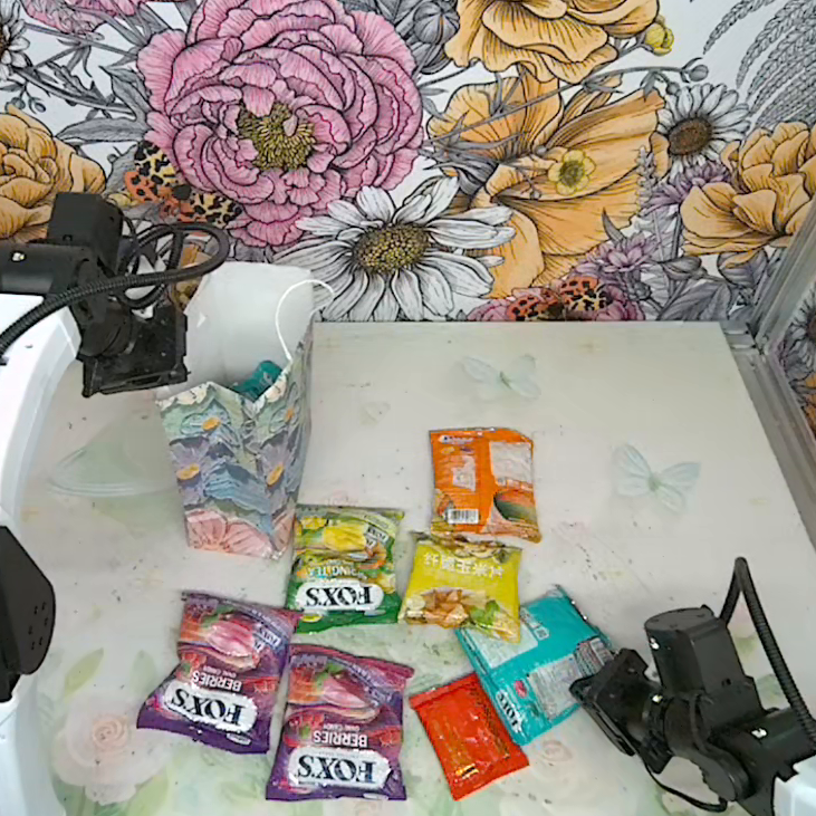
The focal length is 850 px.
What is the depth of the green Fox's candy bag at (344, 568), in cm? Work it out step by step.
Actual span ≈ 12.6 cm
Opposite edges: (289, 564), (399, 571)
Span in pixels = √((399 - 289)² + (571 - 564)²) = 110 px
Depth = focal length · actual span / span in pixels = 850 · 12.6 / 110 = 97.4 cm
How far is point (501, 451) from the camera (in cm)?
107.9
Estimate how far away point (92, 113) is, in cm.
101.6
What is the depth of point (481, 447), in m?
1.077
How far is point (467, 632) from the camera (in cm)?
91.5
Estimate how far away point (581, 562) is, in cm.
100.3
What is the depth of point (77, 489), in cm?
106.6
